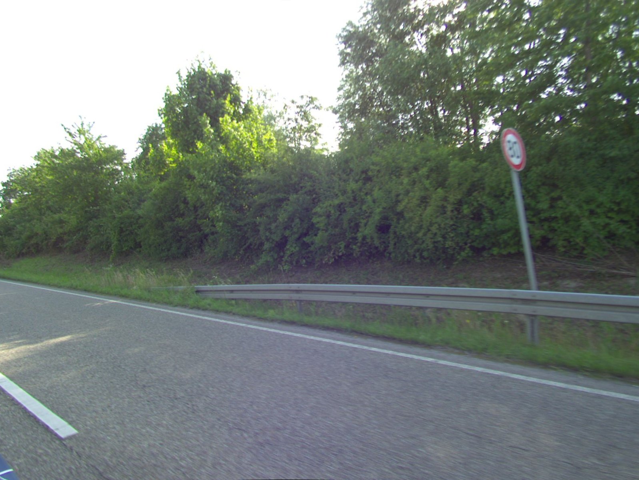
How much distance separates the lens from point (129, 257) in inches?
799

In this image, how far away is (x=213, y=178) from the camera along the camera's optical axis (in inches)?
541

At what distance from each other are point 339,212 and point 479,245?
4.21 meters

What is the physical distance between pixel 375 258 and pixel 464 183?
10.8ft

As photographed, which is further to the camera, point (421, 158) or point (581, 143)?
point (421, 158)

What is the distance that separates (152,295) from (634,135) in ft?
38.1

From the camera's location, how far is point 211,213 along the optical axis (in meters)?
15.7

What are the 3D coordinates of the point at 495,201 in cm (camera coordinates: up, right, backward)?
(85, 396, -934)

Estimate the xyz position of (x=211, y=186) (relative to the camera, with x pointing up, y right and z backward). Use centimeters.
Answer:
(193, -398, -1439)

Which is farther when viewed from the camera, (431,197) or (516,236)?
(431,197)

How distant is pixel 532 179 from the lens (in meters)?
9.81

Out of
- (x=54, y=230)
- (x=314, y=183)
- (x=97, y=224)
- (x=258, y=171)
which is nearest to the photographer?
(x=314, y=183)

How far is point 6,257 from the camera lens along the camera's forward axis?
30.6 metres

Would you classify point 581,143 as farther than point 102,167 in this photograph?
No

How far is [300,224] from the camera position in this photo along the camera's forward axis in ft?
39.7

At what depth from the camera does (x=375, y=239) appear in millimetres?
11645

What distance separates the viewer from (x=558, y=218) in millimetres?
9005

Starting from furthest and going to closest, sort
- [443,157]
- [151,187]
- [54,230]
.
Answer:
[54,230]
[151,187]
[443,157]

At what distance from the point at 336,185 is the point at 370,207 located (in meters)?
1.27

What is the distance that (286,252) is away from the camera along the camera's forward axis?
44.6 feet

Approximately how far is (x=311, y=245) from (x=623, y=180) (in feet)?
24.8

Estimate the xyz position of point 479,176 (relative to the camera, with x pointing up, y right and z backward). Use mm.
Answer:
(1419, 3643, -9438)

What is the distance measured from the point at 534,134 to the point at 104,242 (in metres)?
20.1
